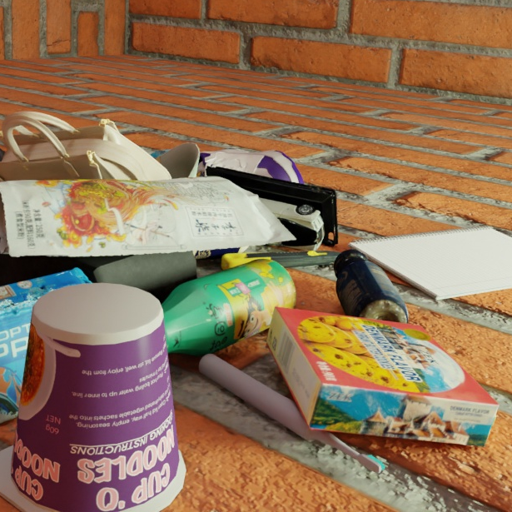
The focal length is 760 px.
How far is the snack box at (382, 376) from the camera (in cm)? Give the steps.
Opposite edges: (279, 370), (491, 395)
Actual span across the view ≈ 17.2 cm
Span in pixels = √((491 - 279)² + (395 - 370)²) = 213 px
Depth = focal length × actual span / span in pixels = 760 × 17.2 / 213 = 61.4 cm
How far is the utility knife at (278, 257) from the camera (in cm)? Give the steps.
Opposite edges: (221, 261), (335, 258)
Actual span across the view ≈ 14.0 cm
Span in pixels = √((335 - 221)² + (261 - 258)²) = 114 px
Depth = focal length × actual span / span in pixels = 760 × 14.0 / 114 = 93.3 cm
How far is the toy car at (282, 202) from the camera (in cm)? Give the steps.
Opposite edges: (204, 173), (337, 199)
Actual span across the view ≈ 17.8 cm
Span in pixels = √((337 - 204)² + (199 - 173)²) = 136 px
Depth = focal length × actual span / span in pixels = 760 × 17.8 / 136 = 99.5 cm
